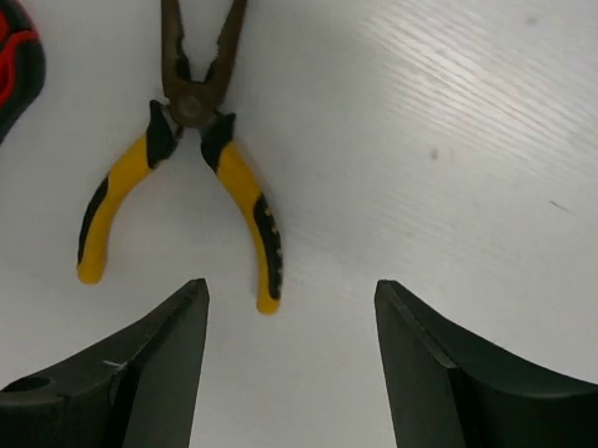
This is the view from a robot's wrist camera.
> The spot at (254, 66) or the spot at (126, 288), farther from camera?
The spot at (126, 288).
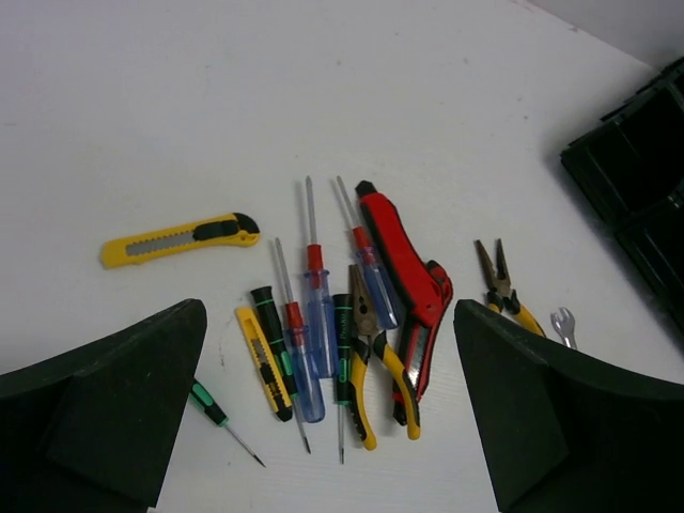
> The spot at (485, 403) or the spot at (72, 293), farther from camera?
The spot at (72, 293).
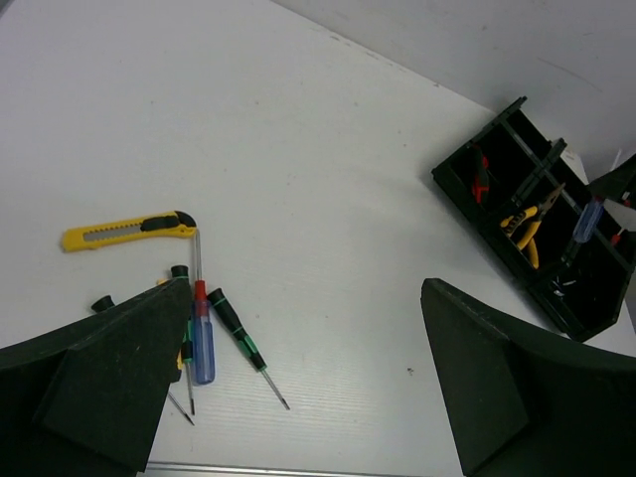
> The spot at (46, 324) or the spot at (232, 186), farther from camera?
The spot at (232, 186).
